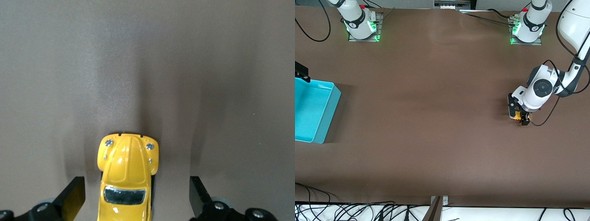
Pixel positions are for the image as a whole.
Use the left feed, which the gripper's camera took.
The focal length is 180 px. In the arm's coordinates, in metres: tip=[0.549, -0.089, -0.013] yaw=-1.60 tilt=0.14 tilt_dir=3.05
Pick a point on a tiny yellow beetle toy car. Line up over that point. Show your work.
Tiny yellow beetle toy car: pixel (127, 177)
Spot straight below the gripper: (137, 179)
Gap right in the picture ≈ -0.005 m
Gap up in the picture ≈ 0.024 m
Picture right, in the arm's axes = (cos(yaw), sin(yaw)) = (cos(-1.60), sin(-1.60)) = (-0.029, -1.000)
Picture up, in the arm's axes = (-sin(yaw), cos(yaw)) = (1.000, -0.029)
Move = gap right · picture right + gap up · picture up = -0.005 · (-0.029, -1.000) + 0.024 · (1.000, -0.029) = (0.024, 0.004) m
Goal = tip + move = (0.549, -0.089) + (0.024, 0.004) = (0.573, -0.085) m
Distance to move = √(0.024² + 0.004²) = 0.024 m
Lined up before moving (within 0.02 m)? 0.024 ≥ 0.02, so no
